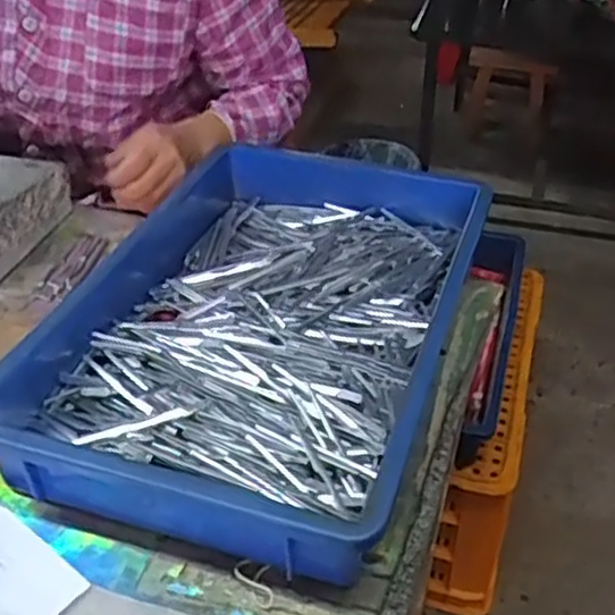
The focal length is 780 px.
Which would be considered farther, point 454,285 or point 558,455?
point 558,455

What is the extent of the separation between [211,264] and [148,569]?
31.2cm

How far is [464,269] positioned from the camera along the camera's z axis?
0.745 metres

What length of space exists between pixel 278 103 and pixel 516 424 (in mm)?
485

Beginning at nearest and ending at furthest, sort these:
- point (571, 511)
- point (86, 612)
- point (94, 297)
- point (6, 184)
point (86, 612) → point (94, 297) → point (6, 184) → point (571, 511)

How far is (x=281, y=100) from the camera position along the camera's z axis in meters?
0.916

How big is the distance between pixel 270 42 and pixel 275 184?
19.5 centimetres

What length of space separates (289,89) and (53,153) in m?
0.287

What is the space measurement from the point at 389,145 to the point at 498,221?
0.990 feet

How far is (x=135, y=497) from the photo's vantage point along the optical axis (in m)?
0.494

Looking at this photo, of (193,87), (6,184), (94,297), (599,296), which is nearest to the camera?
(94,297)

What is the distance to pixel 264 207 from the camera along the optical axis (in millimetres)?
814

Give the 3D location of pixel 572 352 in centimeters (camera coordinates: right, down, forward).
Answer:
(46.5, 7.8, 135.5)

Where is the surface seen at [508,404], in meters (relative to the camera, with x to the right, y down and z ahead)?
(0.256, 0.123, 0.986)

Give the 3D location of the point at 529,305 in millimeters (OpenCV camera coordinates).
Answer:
(326, -3, 1137)

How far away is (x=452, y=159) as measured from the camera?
2.026m

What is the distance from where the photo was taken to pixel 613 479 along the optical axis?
3.886 feet

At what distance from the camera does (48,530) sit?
1.736ft

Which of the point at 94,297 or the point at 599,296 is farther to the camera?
the point at 599,296

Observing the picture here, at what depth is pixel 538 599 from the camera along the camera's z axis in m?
1.055

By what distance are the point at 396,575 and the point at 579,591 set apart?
69.2 cm

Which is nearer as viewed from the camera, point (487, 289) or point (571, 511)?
point (487, 289)

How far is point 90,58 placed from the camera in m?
0.831
